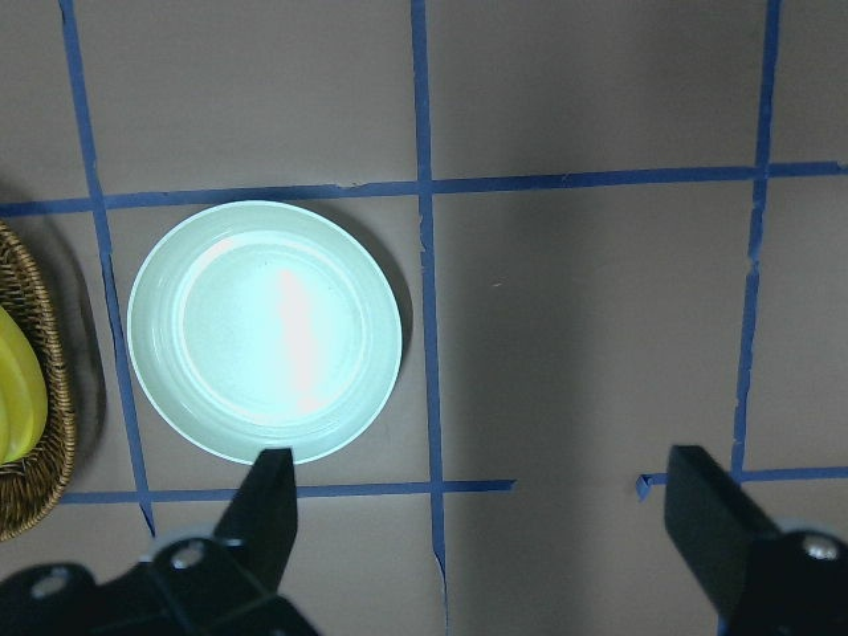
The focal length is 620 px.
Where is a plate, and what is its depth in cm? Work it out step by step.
Location: (263, 325)
Edges: (127, 332), (400, 332)
Span in pixels = 400 − 127 = 273 px
Real span ≈ 19.8 cm
Depth = focal length × real span / span in pixels = 620 × 19.8 / 273 = 45.0 cm
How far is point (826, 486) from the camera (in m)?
0.496
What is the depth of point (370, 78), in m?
0.428
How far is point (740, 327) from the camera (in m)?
0.466
